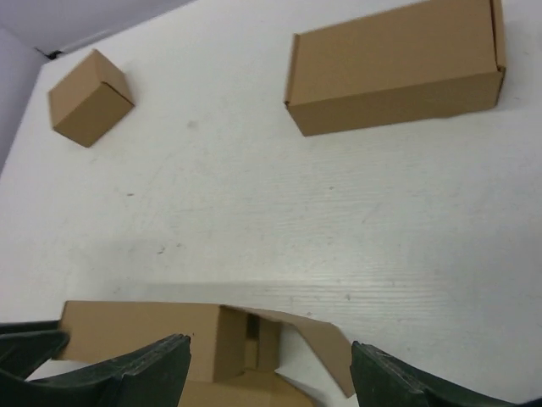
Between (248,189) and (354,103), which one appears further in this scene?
(248,189)

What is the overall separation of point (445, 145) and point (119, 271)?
1.230ft

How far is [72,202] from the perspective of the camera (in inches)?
19.32

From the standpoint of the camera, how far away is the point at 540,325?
0.21 meters

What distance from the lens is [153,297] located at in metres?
0.36

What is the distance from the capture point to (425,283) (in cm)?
25.1

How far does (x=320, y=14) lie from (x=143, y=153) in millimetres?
286

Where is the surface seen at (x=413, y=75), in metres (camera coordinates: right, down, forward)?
(0.113, -0.099, 0.259)

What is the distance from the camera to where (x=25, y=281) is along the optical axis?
480mm

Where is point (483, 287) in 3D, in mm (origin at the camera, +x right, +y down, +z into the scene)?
(152, 61, 234)

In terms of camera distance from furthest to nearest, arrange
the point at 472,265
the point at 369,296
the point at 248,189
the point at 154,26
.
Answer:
the point at 154,26
the point at 248,189
the point at 369,296
the point at 472,265

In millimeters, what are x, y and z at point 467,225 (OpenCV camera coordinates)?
(151, 18, 251)

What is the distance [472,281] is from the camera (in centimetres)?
23.8

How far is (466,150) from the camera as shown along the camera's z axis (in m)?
0.27

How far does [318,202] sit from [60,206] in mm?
408

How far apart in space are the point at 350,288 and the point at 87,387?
9.26 inches

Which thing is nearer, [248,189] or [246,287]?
[246,287]

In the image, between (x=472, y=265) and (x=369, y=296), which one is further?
(x=369, y=296)

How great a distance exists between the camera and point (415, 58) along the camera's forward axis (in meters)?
0.26

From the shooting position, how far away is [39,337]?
0.27m

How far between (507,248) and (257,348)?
198mm

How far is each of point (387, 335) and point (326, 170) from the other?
0.502ft

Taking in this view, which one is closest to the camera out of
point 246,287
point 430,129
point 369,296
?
point 369,296
